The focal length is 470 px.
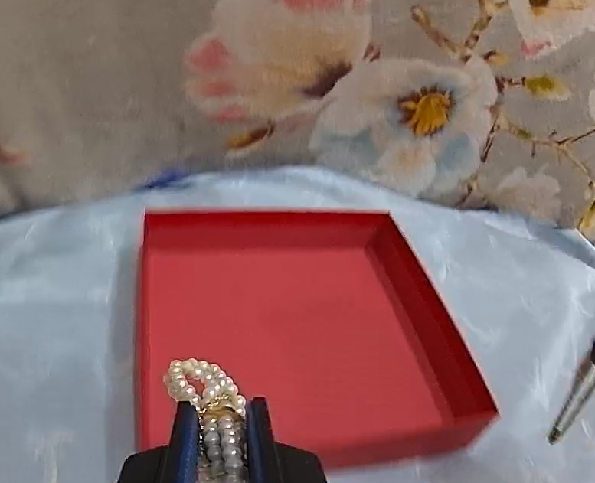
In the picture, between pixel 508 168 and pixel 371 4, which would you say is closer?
pixel 371 4

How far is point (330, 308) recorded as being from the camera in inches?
16.50

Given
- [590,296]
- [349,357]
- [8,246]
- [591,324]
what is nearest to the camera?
[349,357]

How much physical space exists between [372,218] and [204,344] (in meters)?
0.21

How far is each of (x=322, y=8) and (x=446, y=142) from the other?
0.22 metres

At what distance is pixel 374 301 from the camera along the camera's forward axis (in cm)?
43.6

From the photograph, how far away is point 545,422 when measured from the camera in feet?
1.16

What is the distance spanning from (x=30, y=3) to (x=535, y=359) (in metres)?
0.58

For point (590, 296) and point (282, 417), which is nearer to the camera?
point (282, 417)

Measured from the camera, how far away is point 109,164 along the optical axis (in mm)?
476

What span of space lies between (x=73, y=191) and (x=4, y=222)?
8.5 centimetres

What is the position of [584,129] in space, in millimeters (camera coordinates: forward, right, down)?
(536, 390, -157)

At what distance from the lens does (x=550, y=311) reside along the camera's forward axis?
0.47 metres

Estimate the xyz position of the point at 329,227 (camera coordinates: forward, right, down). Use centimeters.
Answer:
(46.6, 3.2, -1.4)

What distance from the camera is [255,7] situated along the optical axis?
1.297 ft

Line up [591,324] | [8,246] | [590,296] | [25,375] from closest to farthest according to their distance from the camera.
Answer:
[25,375] → [8,246] → [591,324] → [590,296]

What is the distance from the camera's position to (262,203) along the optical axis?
0.49 metres

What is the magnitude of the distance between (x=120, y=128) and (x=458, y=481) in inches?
17.50

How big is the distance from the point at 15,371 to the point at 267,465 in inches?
12.26

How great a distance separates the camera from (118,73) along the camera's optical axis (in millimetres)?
411

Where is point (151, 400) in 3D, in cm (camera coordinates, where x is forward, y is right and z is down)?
(30.2, -10.0, 11.0)

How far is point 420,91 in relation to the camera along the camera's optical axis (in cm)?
47.9

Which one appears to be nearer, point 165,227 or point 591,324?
point 165,227
